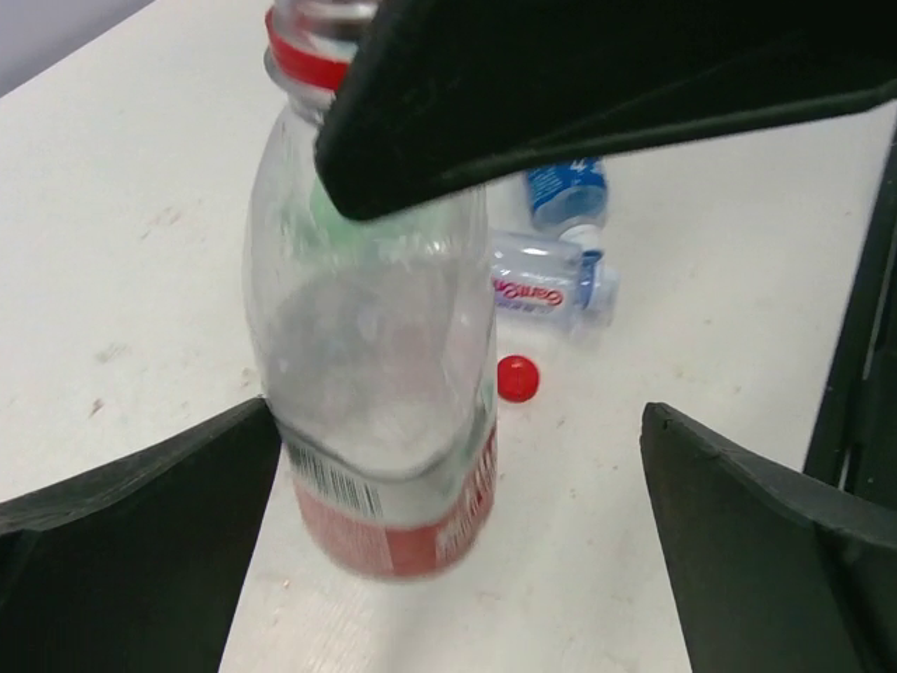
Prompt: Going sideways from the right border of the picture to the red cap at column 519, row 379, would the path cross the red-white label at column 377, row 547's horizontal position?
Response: no

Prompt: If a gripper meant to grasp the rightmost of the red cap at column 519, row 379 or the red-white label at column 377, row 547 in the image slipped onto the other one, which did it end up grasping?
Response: the red-white label

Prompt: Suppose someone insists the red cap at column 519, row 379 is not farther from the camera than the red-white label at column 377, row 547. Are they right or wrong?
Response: wrong

